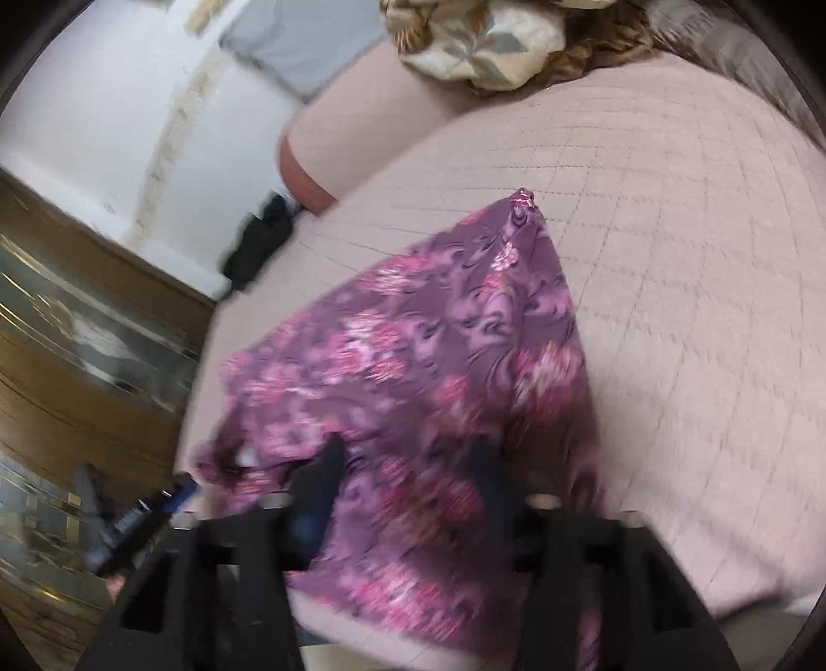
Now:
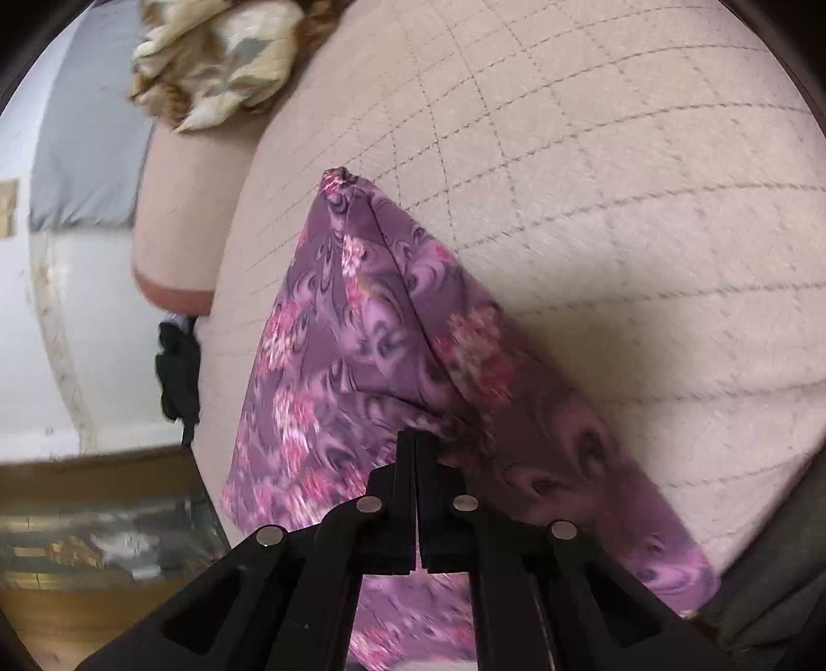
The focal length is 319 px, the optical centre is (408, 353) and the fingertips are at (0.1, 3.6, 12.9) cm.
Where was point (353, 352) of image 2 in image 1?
[454, 320]
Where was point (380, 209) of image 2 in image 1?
[541, 242]
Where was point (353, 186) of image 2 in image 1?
[534, 213]
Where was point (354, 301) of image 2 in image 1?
[489, 288]
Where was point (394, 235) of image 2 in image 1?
[540, 266]
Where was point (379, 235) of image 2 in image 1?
[529, 258]
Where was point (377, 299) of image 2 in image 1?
[506, 297]
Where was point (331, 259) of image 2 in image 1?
[487, 250]
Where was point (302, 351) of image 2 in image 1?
[412, 295]
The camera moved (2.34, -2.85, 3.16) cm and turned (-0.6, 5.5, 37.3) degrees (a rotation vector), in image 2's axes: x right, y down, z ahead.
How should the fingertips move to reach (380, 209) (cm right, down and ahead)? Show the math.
Same point in image 1: (541, 242)
Lens distortion: too large to triangulate
Depth ≈ 15.7 cm
Right of the camera ≈ -1.5 cm
Down from the camera ≈ -7.6 cm
From the fingertips = (right, down, depth) − fingertips = (-1.5, -7.6, 15.7) − (0.1, 3.6, 12.9) = (-1.6, -11.2, 2.8) cm
Between the fingers? no
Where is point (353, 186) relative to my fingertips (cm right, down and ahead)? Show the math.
Same point in image 1: (534, 213)
Lens distortion: too large to triangulate
Depth ≈ 16.4 cm
Right of the camera ≈ -3.1 cm
Down from the camera ≈ -9.6 cm
From the fingertips = (right, down, depth) − fingertips = (-3.1, -9.6, 16.4) − (0.1, 3.6, 12.9) = (-3.2, -13.2, 3.5) cm
Between the fingers? no
